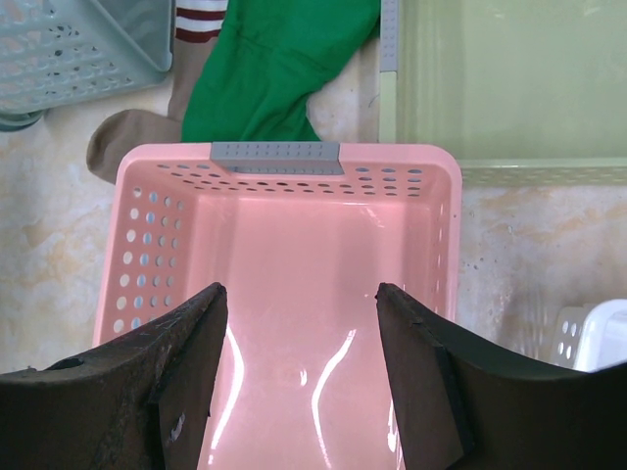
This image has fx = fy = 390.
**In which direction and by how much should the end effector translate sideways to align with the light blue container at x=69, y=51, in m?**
Left 0.180 metres.

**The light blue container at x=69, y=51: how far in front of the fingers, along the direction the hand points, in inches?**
8.4 inches.

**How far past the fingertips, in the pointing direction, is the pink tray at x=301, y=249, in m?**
0.105 metres.

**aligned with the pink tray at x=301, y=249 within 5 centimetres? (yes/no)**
No.

